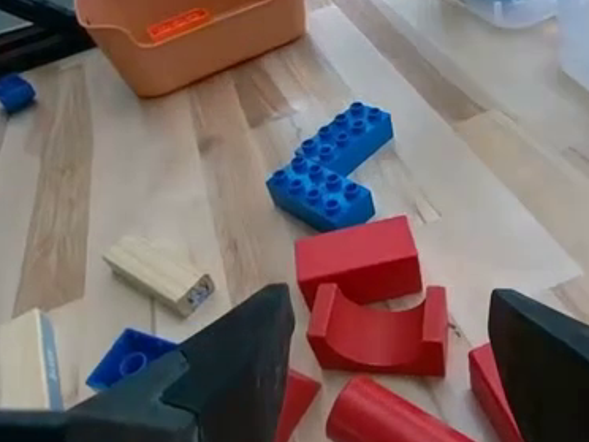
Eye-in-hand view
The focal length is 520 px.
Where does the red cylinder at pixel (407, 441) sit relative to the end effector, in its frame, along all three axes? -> Right: 1.0 cm, down: 8.6 cm, forward: 5.4 cm
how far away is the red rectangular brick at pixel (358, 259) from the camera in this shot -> Approximately 25.3 cm
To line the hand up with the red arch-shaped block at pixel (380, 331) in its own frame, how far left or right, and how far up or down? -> Right: 0.3 cm, down: 7.9 cm
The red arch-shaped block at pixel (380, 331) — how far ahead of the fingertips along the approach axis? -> Approximately 11.6 cm
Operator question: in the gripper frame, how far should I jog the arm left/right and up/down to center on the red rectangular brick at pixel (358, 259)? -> Left: 0.7 cm, down: 5.0 cm
